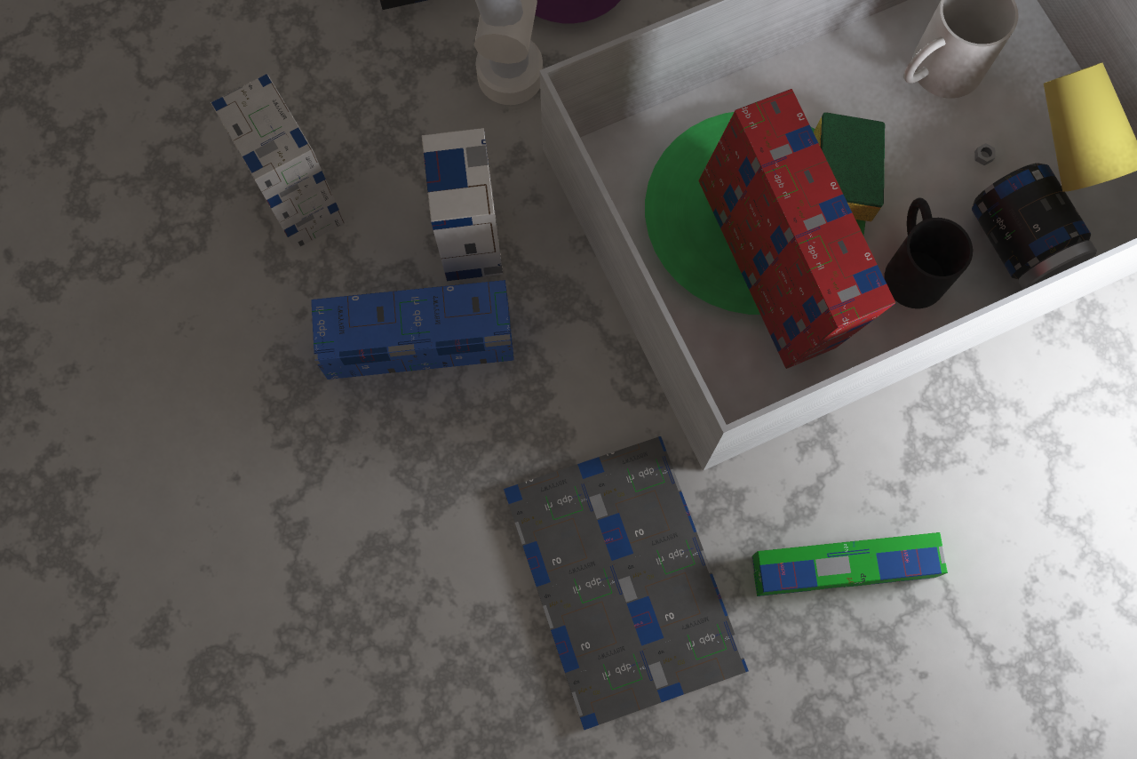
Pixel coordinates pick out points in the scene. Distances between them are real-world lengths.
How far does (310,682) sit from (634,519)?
1.175 ft

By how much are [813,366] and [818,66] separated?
0.355 meters

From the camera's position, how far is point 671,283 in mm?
1310

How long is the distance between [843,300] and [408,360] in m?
0.441

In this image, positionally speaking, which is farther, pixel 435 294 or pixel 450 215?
pixel 435 294

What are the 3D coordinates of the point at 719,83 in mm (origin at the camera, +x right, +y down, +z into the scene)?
(170, -333, 1375)

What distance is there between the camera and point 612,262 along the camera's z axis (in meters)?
1.250

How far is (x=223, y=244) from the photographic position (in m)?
1.324

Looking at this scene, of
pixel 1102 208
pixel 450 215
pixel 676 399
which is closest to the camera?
pixel 450 215

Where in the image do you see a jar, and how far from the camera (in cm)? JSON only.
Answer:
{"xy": [1033, 225], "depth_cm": 124.0}

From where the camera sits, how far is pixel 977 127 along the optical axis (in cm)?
136.1

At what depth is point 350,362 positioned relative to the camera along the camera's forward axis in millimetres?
1233

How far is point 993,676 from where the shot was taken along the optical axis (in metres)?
1.202

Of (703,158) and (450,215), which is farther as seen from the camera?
(703,158)

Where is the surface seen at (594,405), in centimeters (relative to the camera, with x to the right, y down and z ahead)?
(2.7, 2.7, 127.6)

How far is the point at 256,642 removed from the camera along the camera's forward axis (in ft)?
3.968

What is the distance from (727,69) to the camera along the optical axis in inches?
53.65

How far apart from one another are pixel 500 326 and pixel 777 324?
0.282 m
